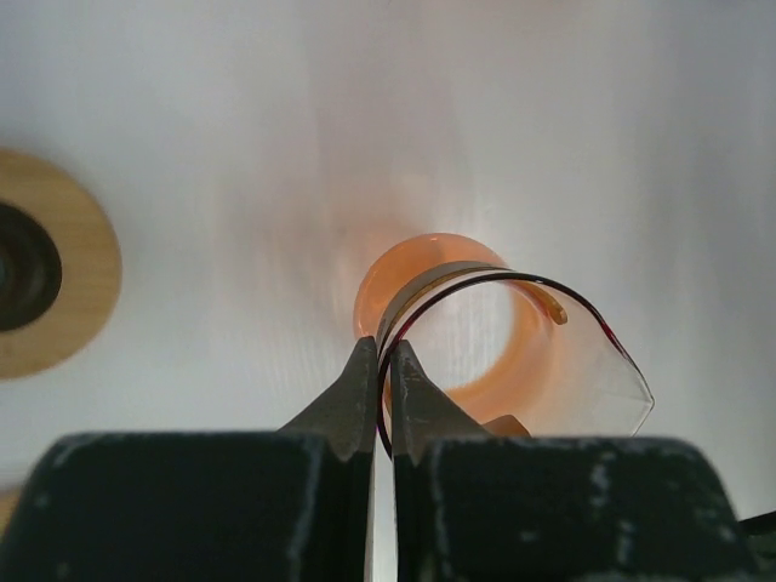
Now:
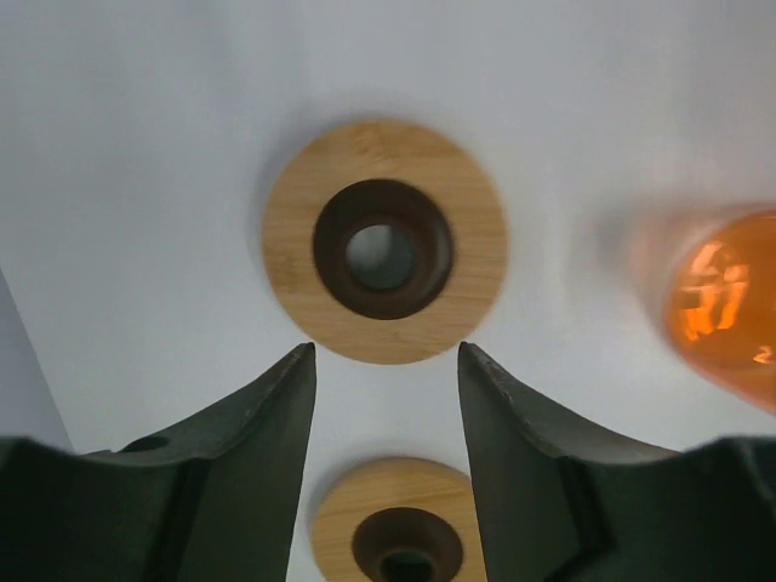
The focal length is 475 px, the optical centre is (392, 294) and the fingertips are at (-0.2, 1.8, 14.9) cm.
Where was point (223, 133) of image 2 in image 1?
out of view
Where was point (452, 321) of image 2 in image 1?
[70, 331]
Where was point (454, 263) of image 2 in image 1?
[62, 276]
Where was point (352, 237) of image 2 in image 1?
out of view
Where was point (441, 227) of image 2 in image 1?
[36, 244]
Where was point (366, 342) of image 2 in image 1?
out of view
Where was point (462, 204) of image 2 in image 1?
[63, 220]
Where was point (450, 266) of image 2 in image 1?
[57, 279]
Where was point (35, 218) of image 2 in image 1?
out of view
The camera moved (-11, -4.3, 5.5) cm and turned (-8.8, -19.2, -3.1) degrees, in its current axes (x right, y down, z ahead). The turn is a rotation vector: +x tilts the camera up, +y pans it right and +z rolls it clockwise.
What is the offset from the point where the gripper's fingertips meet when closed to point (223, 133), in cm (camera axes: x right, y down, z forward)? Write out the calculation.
Match in image 1: out of view, so can't triangulate
Estimated depth ≈ 22.5 cm
Right of the camera = (x - centre x) * depth / focal length = (223 - 392) * 22.5 / 475 = -8.0 cm
Down from the camera = (y - centre y) * depth / focal length = (133 - 294) * 22.5 / 475 = -7.6 cm
From the fingertips = (right, down, depth) - fingertips = (-8.0, -7.6, 22.5) - (-0.2, 1.8, 14.9) = (-7.8, -9.4, 7.6) cm
If I closed now, would that point be between the fingertips? no
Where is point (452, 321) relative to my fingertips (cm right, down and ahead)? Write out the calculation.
Match in image 1: (70, 331)
Lens distortion: small
With the camera's turn undone = (70, 331) rotated by (8.8, 19.2, 3.1) degrees = (266, 246)
Parallax in x = 266 - 452 = -186 px
Pixels from centre = 266 - 392 = -126 px
Depth = (focal length * move right - pixels from centre * move ahead) / parallax = (475 * (-11) - (-126) * 5.5) / (-186) = (-5225 - (-693)) / (-186) = -4532 / (-186) = 24.4 cm
Right of the camera = (x - centre x) * depth / focal length = (452 - 392) * 24.4 / 475 = 3.1 cm
Down from the camera = (y - centre y) * depth / focal length = (321 - 294) * 24.4 / 475 = 1.4 cm
From the fingertips = (right, down, depth) - fingertips = (3.1, 1.4, 24.4) - (-0.2, 1.8, 14.9) = (3.3, -0.4, 9.5) cm
If I closed now, would that point be between the fingertips? no
